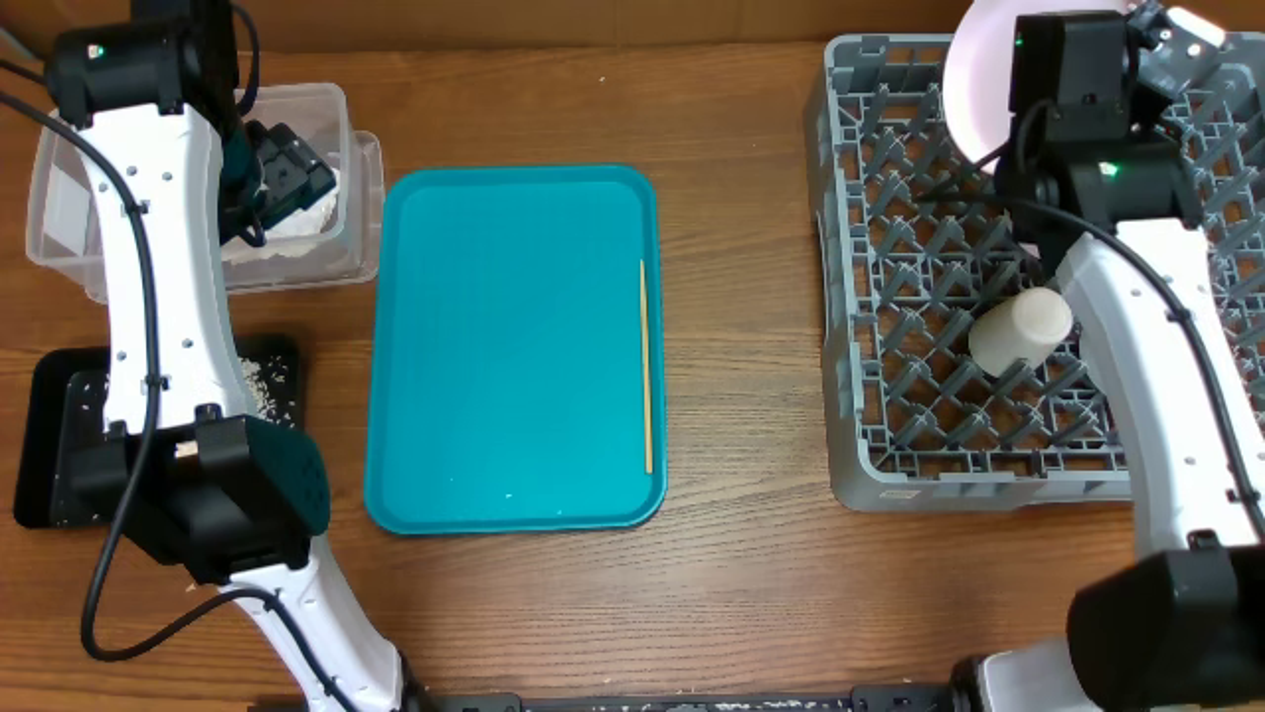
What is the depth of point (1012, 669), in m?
0.64
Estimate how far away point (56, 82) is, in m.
0.50
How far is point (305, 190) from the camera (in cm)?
68.5
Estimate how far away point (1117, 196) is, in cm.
49.4
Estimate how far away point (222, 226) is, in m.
0.66
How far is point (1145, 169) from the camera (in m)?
0.50
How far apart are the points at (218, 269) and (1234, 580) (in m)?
0.53
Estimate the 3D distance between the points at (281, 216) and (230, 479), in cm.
29.0
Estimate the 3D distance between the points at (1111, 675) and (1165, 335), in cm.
17.6
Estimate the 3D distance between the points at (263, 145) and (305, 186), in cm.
4.3
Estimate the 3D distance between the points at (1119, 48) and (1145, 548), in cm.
28.7
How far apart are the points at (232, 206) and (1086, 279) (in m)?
0.56
